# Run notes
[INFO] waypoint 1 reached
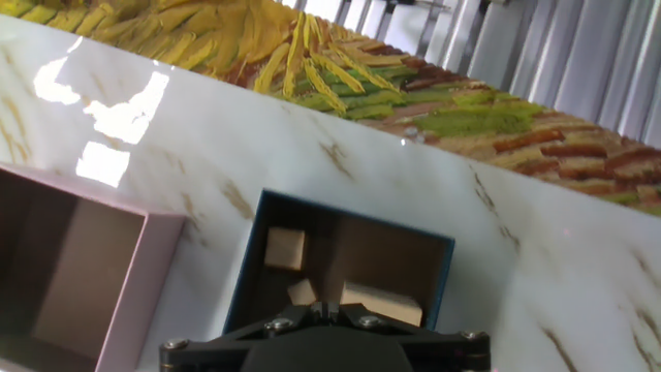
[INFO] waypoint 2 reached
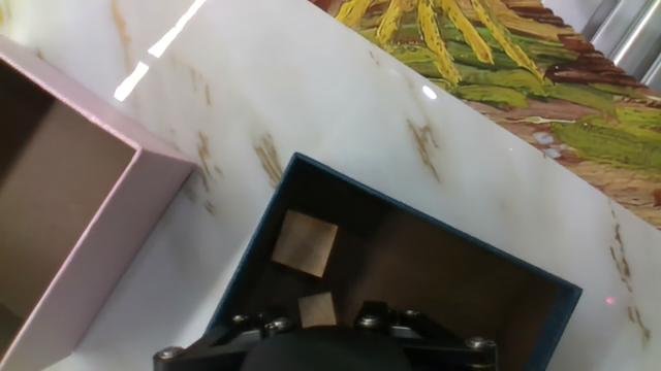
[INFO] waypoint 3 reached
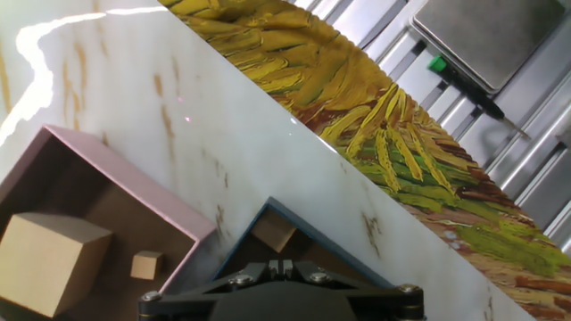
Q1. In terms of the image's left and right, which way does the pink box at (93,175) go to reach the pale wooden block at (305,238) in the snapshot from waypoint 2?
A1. Right.

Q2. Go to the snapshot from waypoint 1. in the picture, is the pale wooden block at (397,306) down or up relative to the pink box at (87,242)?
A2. Down.

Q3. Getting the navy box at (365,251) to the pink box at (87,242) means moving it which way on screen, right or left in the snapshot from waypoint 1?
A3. Left.

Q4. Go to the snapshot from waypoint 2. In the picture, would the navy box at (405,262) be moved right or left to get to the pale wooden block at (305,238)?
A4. Left.

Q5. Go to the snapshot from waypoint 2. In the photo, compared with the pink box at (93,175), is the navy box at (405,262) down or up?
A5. Down.

